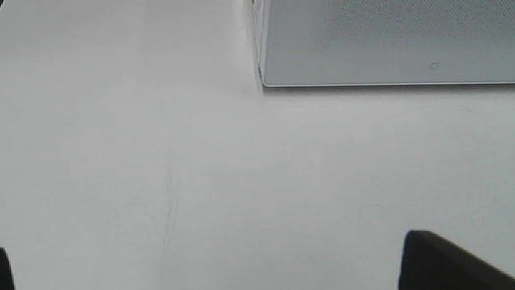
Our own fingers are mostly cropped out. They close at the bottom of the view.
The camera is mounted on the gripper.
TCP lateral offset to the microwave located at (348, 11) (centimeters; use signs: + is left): -13.6
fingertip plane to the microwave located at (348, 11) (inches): 14.8
